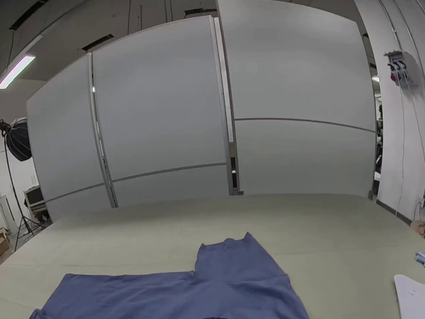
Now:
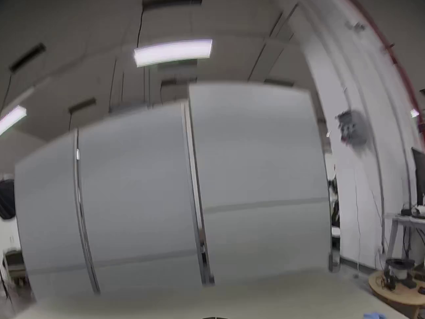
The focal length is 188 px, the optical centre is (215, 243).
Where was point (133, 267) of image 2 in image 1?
[156, 184]
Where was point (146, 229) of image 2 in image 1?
[170, 142]
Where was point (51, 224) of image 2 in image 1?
[68, 149]
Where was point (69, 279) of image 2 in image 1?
[88, 203]
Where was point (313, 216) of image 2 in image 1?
[357, 143]
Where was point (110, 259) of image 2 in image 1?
[130, 176]
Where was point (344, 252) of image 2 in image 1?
[383, 196]
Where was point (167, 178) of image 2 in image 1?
[195, 87]
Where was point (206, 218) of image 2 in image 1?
[238, 131]
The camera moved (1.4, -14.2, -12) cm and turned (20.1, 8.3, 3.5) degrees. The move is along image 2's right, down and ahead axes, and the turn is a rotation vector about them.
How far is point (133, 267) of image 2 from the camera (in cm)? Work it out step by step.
Same point in image 1: (156, 184)
Lens distortion: too large to triangulate
Depth by eye ≈ 144.4 cm
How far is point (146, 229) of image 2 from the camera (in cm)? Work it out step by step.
Same point in image 1: (170, 142)
Lens distortion: too large to triangulate
Depth by eye ≈ 140.2 cm
